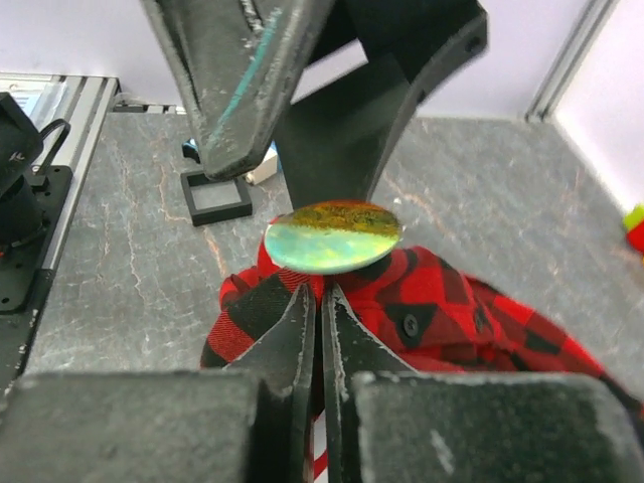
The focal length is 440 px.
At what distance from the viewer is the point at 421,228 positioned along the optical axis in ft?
1.74

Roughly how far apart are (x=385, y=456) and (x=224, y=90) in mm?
92

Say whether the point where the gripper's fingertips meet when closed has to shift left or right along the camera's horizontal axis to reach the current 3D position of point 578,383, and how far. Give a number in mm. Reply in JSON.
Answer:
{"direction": "right", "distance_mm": 21}

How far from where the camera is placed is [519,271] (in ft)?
1.65

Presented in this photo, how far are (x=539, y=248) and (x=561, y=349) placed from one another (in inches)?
5.83

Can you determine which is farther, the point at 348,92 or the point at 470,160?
the point at 470,160

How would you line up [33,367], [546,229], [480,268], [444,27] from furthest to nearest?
[546,229]
[480,268]
[33,367]
[444,27]

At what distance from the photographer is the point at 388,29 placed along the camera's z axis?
170 mm

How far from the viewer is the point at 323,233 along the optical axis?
5.40 inches

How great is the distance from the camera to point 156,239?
473 mm

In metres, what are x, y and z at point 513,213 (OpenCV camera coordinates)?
(0.252, -0.036, 0.567)

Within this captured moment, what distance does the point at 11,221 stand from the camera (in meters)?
0.41

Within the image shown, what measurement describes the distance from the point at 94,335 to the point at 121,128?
31.3cm

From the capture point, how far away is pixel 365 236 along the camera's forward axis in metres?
0.13

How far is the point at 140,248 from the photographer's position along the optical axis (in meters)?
0.46

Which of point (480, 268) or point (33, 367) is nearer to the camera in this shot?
point (33, 367)

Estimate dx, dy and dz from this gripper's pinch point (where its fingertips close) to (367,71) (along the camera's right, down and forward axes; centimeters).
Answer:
(1.9, -8.6, 2.6)

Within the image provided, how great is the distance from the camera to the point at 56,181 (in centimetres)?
49.9

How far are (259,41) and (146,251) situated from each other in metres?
0.40

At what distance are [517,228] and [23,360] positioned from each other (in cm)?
54.9

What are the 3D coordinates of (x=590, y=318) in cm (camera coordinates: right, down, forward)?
(29.4, 8.4, 47.0)

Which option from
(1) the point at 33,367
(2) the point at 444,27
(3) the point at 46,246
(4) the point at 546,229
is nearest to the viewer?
(2) the point at 444,27

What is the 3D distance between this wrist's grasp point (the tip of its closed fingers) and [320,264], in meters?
0.03

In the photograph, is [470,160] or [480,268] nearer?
[480,268]

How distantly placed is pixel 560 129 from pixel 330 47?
2.200 ft

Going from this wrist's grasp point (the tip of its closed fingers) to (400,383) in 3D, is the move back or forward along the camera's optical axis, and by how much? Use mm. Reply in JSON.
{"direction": "back", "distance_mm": 116}

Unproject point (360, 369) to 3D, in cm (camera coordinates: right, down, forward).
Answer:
(0.7, 2.3, 7.8)
